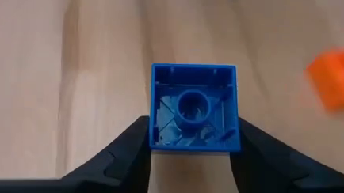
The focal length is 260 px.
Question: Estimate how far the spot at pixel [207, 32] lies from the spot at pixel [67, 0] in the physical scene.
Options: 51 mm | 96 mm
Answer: 96 mm

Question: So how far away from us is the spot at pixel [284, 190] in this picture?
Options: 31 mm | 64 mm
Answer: 64 mm

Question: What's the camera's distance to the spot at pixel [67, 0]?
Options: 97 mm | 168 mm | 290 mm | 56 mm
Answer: 168 mm

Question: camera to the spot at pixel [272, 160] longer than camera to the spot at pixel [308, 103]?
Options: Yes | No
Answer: No

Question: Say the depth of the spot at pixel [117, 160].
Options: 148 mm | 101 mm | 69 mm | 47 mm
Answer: 69 mm

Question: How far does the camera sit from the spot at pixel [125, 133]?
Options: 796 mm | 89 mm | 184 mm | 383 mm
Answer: 89 mm

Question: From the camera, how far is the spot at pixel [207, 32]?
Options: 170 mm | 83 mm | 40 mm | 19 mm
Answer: 170 mm

